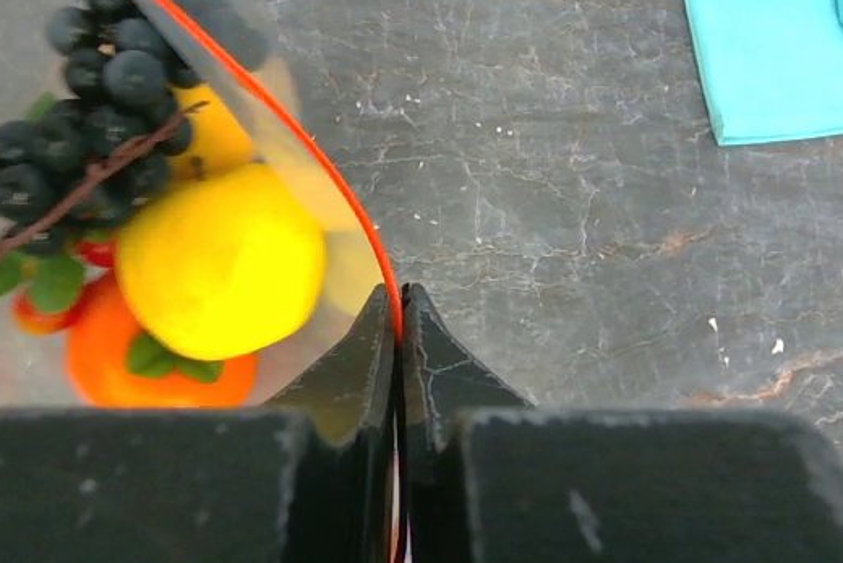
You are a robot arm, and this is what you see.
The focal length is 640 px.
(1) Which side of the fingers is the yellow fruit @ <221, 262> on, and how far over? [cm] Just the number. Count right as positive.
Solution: -6.1
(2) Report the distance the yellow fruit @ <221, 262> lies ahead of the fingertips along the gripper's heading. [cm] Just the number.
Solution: 4.3
